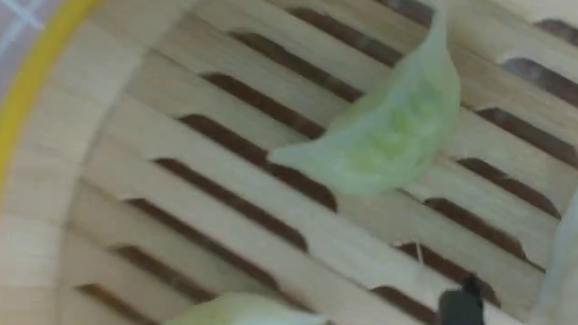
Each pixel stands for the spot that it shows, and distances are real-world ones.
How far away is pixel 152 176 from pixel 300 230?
0.05m

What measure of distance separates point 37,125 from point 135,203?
0.04 meters

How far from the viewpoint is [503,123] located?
0.22m

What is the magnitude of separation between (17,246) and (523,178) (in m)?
0.14

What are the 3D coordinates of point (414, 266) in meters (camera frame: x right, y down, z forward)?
(0.034, 0.028, 0.217)

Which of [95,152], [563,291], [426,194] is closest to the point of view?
[563,291]

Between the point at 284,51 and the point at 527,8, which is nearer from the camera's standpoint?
the point at 527,8

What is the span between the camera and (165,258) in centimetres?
23.5

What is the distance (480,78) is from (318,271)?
0.226ft

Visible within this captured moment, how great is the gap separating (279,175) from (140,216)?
1.68 inches

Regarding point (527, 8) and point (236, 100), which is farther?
point (236, 100)

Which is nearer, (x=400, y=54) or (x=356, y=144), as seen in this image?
(x=356, y=144)

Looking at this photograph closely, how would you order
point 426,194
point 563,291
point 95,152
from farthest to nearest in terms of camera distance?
1. point 95,152
2. point 426,194
3. point 563,291

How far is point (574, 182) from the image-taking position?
0.21 metres

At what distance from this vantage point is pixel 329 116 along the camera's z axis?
8.94 inches

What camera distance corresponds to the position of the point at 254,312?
215 mm

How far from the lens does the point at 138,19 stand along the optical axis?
0.22 meters

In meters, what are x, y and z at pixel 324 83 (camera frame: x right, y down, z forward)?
(0.010, -0.022, 0.229)

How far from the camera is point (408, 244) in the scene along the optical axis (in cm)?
21.9

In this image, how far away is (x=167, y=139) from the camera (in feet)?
0.78

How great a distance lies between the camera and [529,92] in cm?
21.2

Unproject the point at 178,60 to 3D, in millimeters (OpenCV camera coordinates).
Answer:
(-31, -29, 237)
